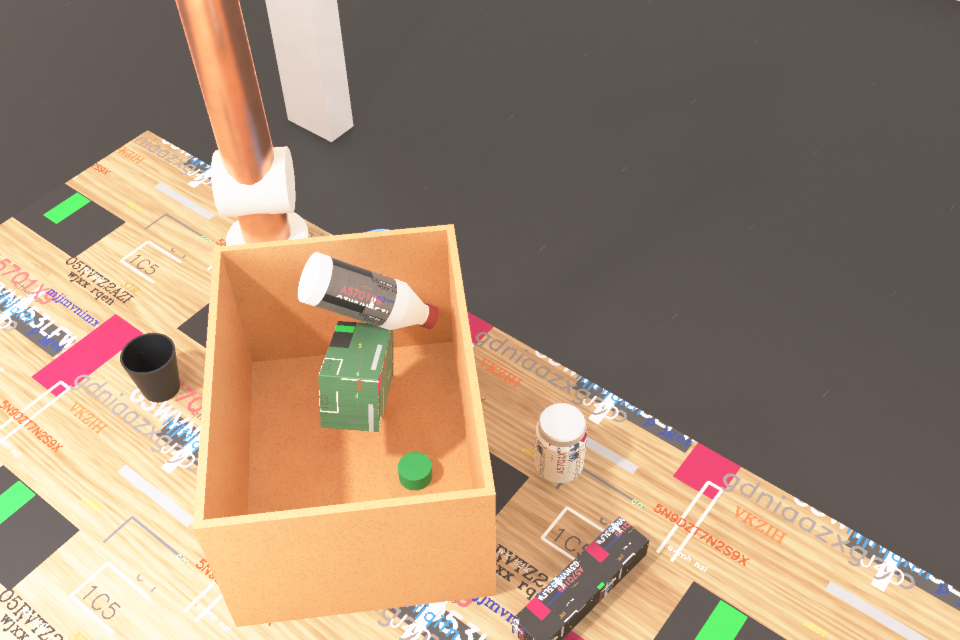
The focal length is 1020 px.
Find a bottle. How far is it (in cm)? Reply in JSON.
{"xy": [362, 294], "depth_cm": 119.3}
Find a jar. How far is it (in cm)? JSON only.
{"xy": [560, 443], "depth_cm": 121.8}
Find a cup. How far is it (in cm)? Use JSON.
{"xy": [149, 359], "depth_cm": 138.5}
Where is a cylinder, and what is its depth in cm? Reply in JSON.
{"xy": [415, 471], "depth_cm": 126.9}
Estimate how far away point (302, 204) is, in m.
2.76
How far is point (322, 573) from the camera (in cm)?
109.6
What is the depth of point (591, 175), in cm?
282.4
